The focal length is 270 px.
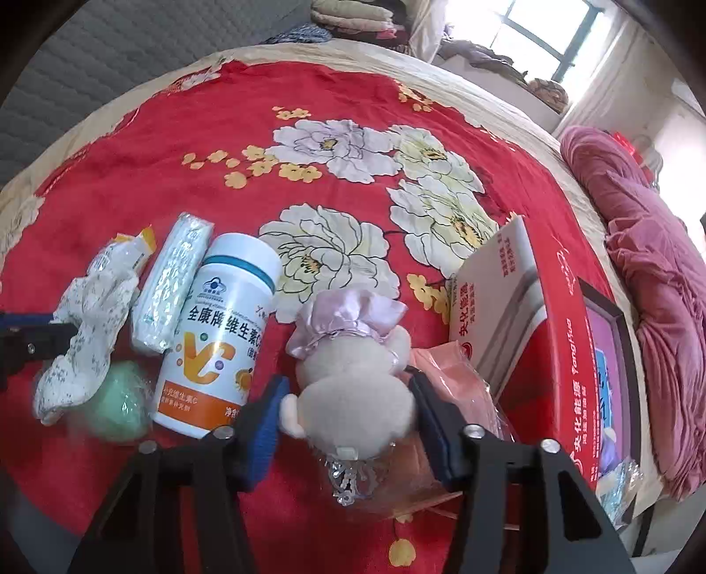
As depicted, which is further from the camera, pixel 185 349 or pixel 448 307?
pixel 448 307

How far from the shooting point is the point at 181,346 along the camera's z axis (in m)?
0.11

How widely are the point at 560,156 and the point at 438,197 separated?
1034 millimetres

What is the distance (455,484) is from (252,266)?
131mm

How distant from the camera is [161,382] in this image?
0.323 feet

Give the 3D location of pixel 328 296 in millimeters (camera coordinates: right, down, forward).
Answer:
(-11, -6, 136)

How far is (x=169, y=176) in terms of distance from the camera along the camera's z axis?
195 millimetres

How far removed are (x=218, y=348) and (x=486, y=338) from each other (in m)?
0.14

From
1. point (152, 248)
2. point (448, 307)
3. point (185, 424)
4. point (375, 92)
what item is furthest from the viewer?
point (375, 92)

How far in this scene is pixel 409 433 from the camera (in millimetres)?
93

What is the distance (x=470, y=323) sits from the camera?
0.525 ft

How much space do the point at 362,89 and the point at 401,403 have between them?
0.53 m

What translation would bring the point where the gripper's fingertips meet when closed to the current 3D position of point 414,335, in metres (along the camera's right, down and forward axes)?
(0.042, -0.019, 0.047)

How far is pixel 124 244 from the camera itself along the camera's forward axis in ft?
0.43

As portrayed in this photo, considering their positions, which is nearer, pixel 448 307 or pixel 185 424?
pixel 185 424

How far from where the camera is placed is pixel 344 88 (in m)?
0.38

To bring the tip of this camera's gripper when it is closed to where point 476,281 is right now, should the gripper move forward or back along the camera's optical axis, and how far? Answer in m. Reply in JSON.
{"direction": "forward", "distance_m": 0.040}

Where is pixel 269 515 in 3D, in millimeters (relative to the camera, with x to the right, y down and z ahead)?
(-40, 102, 101)

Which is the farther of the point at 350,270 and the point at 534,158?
the point at 534,158

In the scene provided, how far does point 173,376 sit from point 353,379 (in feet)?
0.26

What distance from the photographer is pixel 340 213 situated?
213 mm

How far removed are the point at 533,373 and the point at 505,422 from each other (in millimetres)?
26

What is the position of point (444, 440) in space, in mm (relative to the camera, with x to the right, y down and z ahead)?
(29, 41, 73)

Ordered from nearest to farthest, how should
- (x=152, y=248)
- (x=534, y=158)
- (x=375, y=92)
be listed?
(x=152, y=248) < (x=375, y=92) < (x=534, y=158)

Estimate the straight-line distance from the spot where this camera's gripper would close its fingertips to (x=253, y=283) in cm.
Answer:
7.1

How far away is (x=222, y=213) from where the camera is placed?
189 millimetres

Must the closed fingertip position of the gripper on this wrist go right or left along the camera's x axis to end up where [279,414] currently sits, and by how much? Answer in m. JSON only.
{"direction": "left", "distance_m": 0.029}
